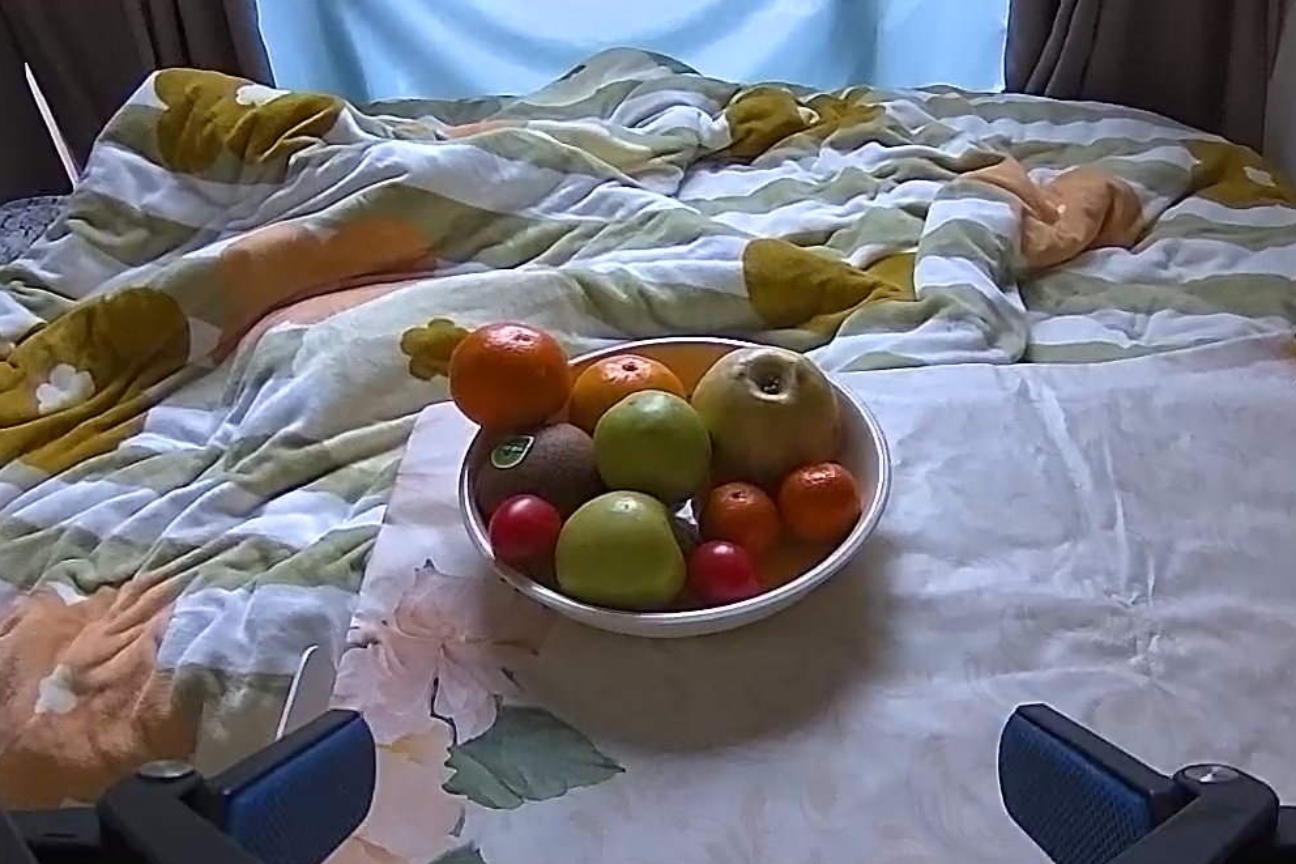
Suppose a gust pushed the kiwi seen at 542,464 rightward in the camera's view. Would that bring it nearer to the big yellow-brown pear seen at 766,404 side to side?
yes
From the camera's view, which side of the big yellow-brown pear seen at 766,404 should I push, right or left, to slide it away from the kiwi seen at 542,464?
left
